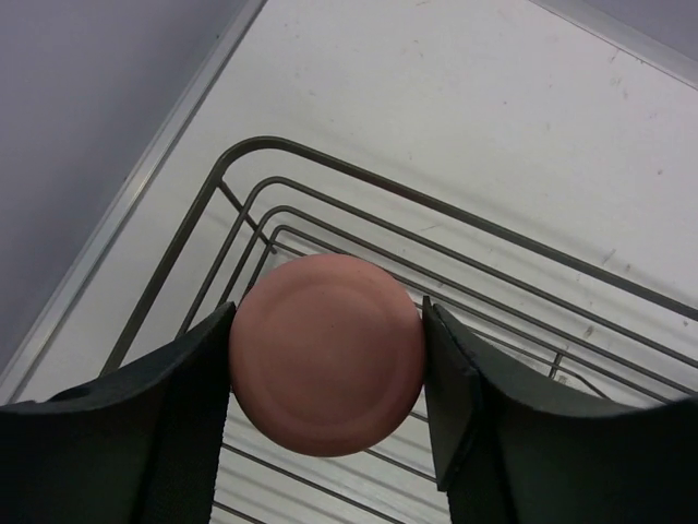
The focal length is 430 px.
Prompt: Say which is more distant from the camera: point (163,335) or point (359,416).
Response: point (163,335)

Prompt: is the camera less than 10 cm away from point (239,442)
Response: No

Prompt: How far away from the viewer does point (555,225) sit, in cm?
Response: 29.8

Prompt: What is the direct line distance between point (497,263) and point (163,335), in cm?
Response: 22.7

